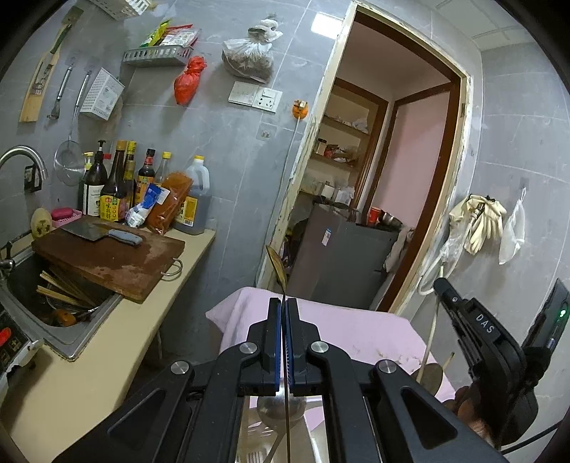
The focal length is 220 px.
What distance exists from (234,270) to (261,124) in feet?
1.80

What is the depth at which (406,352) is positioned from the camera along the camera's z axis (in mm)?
421

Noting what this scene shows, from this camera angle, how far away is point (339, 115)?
1833 millimetres

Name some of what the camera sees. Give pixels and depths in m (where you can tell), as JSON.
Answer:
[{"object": "pink-clothed table", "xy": [338, 328], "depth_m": 0.456}, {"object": "spoon", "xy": [276, 262]}]

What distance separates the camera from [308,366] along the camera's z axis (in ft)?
0.24

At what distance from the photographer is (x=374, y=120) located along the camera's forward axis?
5.742 ft

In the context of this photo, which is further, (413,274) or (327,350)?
(413,274)

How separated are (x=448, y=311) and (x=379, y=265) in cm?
127.2

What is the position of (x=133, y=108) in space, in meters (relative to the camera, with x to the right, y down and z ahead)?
(-0.564, -0.532, 0.566)

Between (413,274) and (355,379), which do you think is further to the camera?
(413,274)

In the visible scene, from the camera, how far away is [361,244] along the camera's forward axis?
1.25m

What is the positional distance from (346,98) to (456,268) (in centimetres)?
189.3

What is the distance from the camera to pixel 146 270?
373 mm

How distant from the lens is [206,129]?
640 mm

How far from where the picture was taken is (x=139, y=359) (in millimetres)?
232

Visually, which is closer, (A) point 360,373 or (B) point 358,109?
(A) point 360,373

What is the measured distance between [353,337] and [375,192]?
1.70m

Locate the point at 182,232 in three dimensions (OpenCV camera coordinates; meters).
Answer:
(-0.324, -0.052, 0.665)
